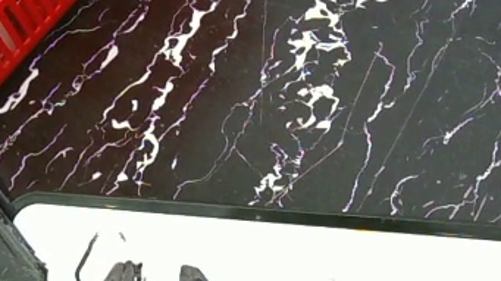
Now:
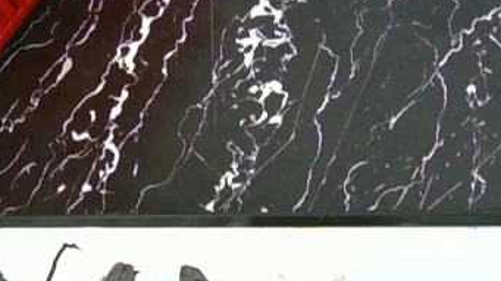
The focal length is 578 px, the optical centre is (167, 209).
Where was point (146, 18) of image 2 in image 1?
[197, 12]
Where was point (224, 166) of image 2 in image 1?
[266, 168]
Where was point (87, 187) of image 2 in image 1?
[123, 177]
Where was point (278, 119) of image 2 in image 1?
[326, 125]
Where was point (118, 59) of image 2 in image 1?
[165, 51]
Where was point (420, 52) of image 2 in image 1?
[482, 68]
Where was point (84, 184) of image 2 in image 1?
[120, 173]
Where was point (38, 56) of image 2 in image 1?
[84, 41]
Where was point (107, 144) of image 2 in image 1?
[147, 135]
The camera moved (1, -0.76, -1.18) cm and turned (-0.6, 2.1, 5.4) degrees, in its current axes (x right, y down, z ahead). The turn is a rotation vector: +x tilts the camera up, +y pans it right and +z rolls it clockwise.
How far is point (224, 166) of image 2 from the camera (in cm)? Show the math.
Match in image 1: (266, 168)
Lens distortion: small
Without the rotation = (266, 168) rotated by (0.6, -2.1, -5.4) degrees = (240, 154)
Parallax in x = 240 − 224 = 16 px
Pixels from centre = 240 − 167 = 73 px
Depth = (focal length × move right − pixels from centre × move ahead) / parallax = (578 × 1 − 73 × (-1.18)) / 16 = (578 − (-86.14)) / 16 = 664.14 / 16 = 41.5 cm
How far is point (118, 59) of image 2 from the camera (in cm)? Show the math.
Match in image 1: (165, 51)
Lens distortion: small
Without the rotation = (165, 51) rotated by (0.6, -2.1, -5.4) degrees = (129, 46)
Parallax in y = 46 − 59 = -13 px
Pixels from centre = 46 − 209 = -163 px
Depth = (focal length × move down − pixels from centre × move ahead) / parallax = (578 × (-0.76) − (-163) × (-1.18)) / (-13) = (-439.28 − 192.34) / (-13) = -631.62 / (-13) = 48.6 cm
